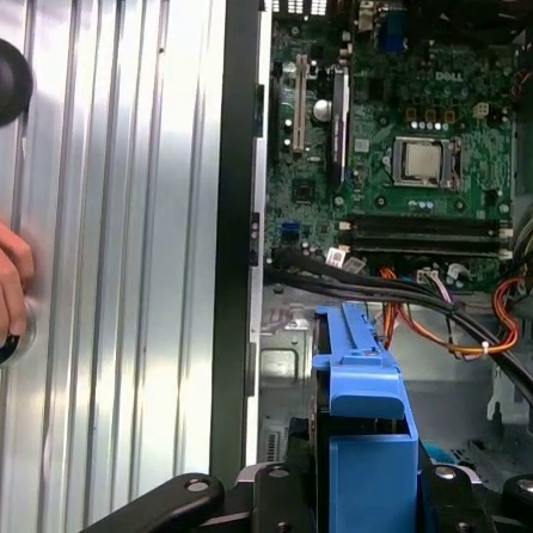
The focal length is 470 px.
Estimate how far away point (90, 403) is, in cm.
43.2
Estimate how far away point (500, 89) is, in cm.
44.7
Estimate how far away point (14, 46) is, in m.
0.428
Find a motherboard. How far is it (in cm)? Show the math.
Pixel: (391, 138)
Edge pixels: (387, 266), (397, 11)
Size in pixels = sqrt((397 - 387)**2 + (266 - 11)**2) = 255 px
Real size ~ 22.2 cm
Depth = focal length * real size / size in pixels = 470 * 22.2 / 255 = 40.9 cm
